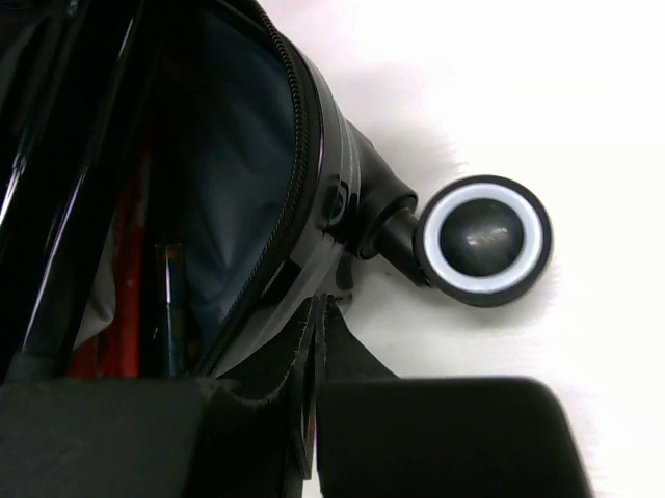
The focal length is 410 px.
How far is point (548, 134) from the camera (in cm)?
19.7
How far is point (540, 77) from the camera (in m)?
0.201
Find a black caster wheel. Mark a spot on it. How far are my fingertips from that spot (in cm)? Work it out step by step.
Where the fingertips would meet: pixel (319, 305), depth ≈ 14.9 cm
Black caster wheel: pixel (483, 232), depth ≈ 16.0 cm
Forward = object depth - fingertip depth = 16.0 - 14.9 = 1.1 cm
Right of the fingertips ≈ 6.3 cm
Down from the fingertips ≈ -2.7 cm
Total distance = sqrt(forward^2 + right^2 + down^2) = sqrt(1.1^2 + 6.3^2 + (-2.7)^2) = 6.9 cm
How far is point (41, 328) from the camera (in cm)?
14.3
